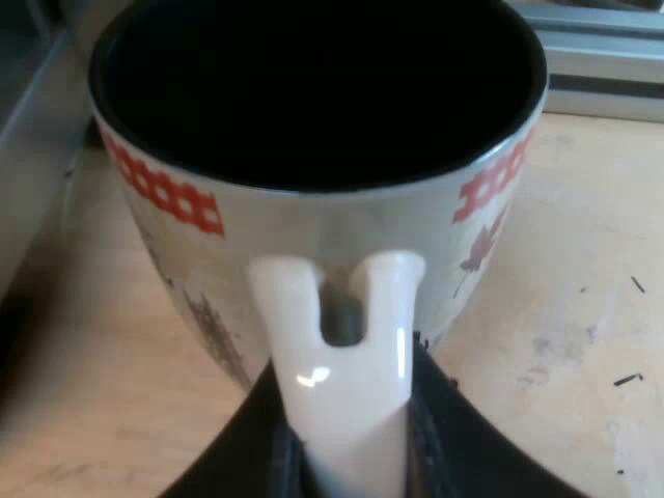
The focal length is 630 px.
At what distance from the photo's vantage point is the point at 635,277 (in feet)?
0.709

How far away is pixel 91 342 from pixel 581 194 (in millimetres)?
179

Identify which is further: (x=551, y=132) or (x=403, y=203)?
(x=551, y=132)

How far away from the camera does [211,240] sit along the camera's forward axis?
0.100m

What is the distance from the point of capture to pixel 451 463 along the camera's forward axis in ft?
0.240

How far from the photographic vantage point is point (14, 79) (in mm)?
191

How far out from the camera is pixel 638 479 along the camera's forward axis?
0.176 m

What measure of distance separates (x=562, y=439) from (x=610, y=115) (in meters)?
0.142

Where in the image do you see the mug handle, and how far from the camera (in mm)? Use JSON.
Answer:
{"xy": [343, 363], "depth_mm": 91}

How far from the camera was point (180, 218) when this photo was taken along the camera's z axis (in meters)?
0.099

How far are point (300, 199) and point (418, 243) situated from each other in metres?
0.022

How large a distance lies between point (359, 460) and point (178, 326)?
0.416 feet

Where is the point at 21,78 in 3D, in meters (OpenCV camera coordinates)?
(-0.096, -0.055, 0.192)

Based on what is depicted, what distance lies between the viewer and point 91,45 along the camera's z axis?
8.48 inches

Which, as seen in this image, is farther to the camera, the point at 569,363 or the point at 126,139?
the point at 569,363

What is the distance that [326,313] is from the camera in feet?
0.345

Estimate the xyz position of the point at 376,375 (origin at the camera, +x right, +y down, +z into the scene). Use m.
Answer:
(0.005, 0.017, 0.091)

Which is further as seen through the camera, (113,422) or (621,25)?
(621,25)
